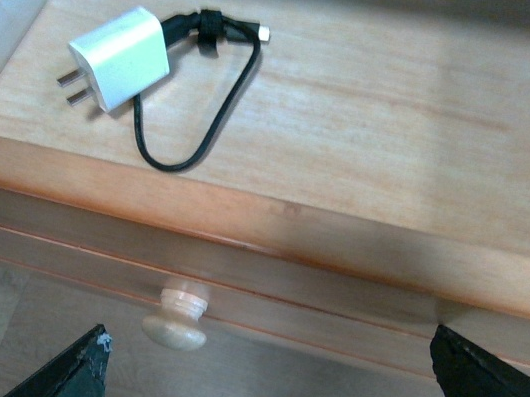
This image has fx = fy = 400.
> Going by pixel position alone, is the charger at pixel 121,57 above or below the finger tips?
Above
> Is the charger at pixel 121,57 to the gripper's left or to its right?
Left
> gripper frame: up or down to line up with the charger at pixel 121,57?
Up
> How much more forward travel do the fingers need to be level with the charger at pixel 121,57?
Approximately 0.149 m
